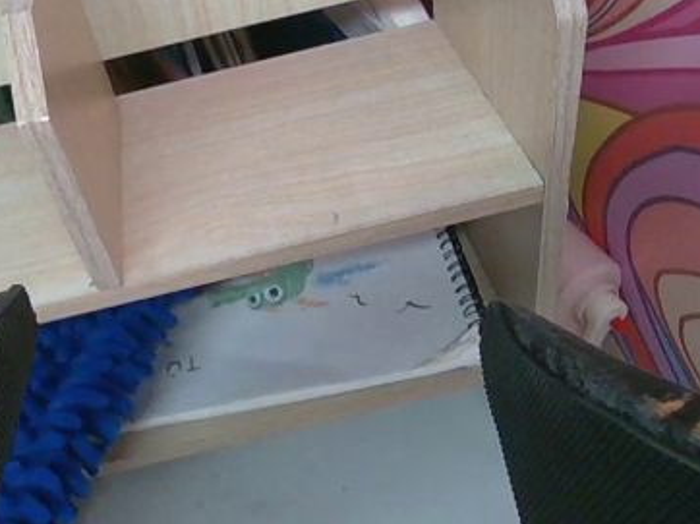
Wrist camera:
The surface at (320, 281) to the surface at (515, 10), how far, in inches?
Around 8 inches.
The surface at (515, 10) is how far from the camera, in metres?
Approximately 0.31 metres.
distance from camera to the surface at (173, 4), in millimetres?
Looks like 369 millimetres.
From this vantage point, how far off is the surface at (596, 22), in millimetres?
About 456 millimetres.
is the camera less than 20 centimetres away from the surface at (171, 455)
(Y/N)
N
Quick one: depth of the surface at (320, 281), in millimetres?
Somewhere near 446 millimetres.
